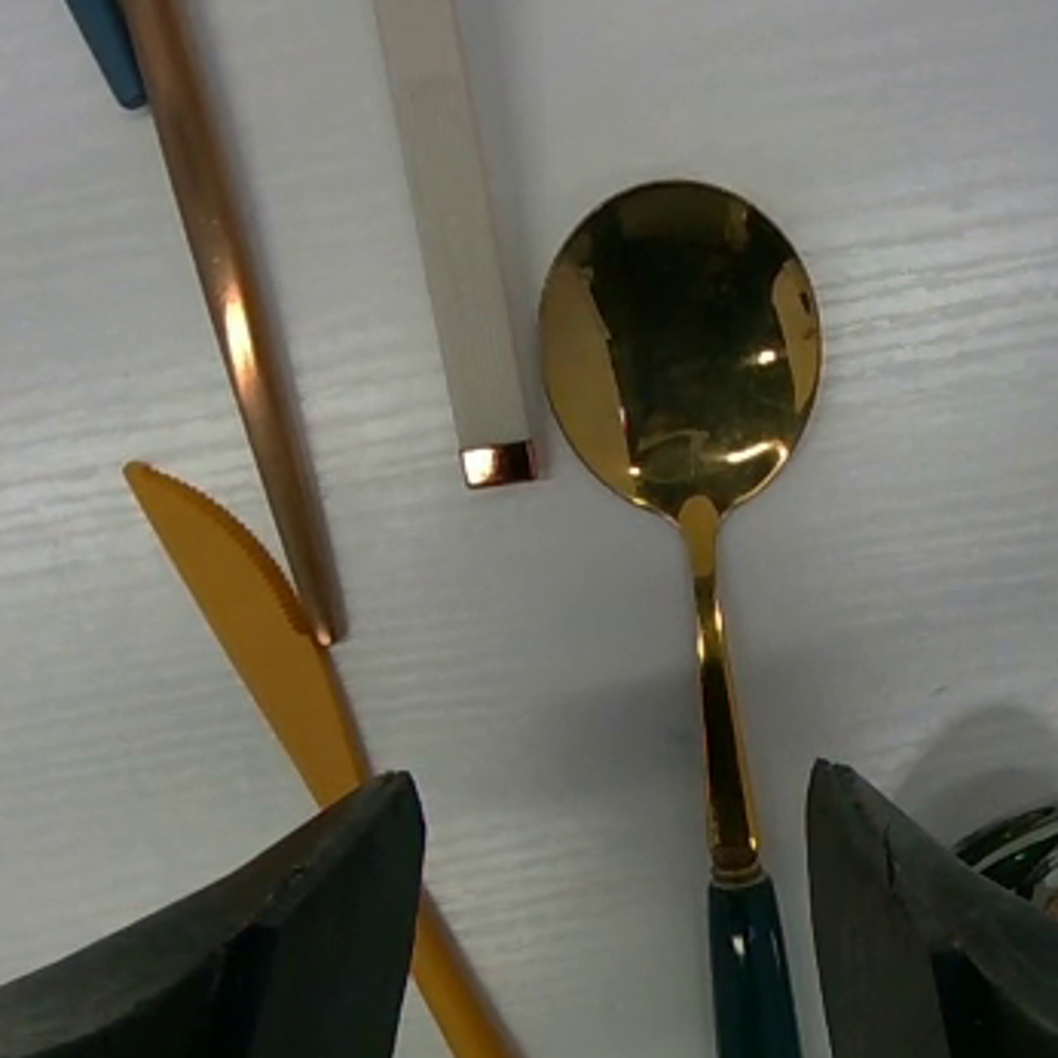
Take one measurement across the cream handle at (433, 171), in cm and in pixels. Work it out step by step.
True span ≈ 1.2 cm
Edge pixels: (404, 177), (485, 163)
Span in the image = √((485 − 404)² + (177 − 163)²) = 82 px
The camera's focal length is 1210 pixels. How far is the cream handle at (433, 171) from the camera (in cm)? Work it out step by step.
Distance = focal length × true span / span in the image = 1210 × 1.2 / 82 = 17.7 cm
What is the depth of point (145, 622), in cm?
18.9
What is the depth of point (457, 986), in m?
0.197
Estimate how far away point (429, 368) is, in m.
0.181
